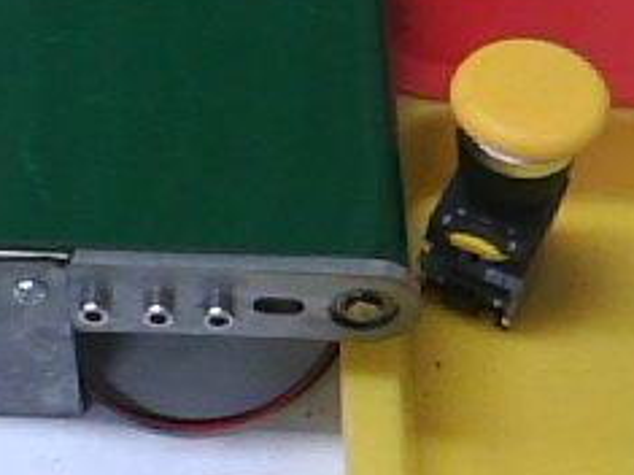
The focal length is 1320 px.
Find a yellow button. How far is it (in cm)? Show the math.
Position in the image: (530, 101)
Edges: (451, 101), (608, 101)
Size in pixels = 608 - 451 = 157 px
Actual size ≈ 3.7 cm
Distance = focal length × actual size / size in pixels = 1320 × 3.7 / 157 = 31.1 cm
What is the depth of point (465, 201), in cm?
34.5
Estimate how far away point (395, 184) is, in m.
0.316
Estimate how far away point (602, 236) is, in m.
0.390
